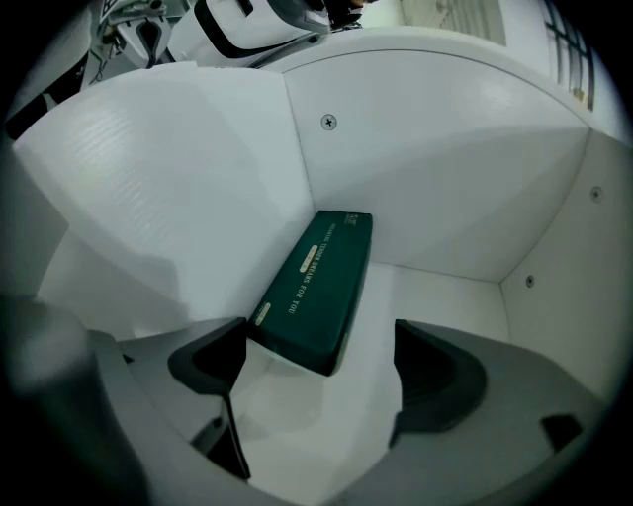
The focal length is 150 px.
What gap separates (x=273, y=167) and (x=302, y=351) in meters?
0.140

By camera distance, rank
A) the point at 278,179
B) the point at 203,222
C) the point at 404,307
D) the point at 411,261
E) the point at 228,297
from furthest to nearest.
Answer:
the point at 411,261, the point at 404,307, the point at 278,179, the point at 228,297, the point at 203,222

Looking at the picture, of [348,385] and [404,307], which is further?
[404,307]

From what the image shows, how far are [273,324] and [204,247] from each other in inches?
2.73

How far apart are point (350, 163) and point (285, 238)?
0.099 metres

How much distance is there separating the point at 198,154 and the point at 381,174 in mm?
146

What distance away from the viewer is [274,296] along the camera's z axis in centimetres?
11.6

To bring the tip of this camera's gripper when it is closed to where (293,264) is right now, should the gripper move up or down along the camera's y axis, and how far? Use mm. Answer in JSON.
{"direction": "up", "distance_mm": 41}

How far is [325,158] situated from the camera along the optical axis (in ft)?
0.453

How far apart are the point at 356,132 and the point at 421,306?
195 millimetres

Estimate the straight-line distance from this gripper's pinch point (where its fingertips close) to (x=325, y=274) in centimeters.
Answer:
4.0

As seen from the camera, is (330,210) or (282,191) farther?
(330,210)

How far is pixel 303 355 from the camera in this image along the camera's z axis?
8.2cm

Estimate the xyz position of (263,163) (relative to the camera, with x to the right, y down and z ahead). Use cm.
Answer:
(-4.2, -6.9, 10.4)

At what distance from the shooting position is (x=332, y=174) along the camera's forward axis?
0.148m

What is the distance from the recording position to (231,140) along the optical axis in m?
0.076

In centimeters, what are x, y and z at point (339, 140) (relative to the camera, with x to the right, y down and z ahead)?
(2.1, -10.3, 12.0)

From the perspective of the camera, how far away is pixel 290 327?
9.5cm

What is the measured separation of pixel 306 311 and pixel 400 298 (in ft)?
0.412

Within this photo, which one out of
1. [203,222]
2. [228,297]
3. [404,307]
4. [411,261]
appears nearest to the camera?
[203,222]

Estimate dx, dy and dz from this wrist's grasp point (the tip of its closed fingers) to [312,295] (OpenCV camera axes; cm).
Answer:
(0.3, -2.0, 0.3)

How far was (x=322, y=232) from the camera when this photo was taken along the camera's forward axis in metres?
0.159

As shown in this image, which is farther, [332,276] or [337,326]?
[332,276]

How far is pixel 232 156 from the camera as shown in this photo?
8.0cm

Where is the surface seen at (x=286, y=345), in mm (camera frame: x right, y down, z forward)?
(-20, 62, 88)

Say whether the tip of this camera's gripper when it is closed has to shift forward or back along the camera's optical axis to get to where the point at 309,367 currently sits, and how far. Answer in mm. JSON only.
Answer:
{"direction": "back", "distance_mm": 29}

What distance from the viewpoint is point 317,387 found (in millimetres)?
116
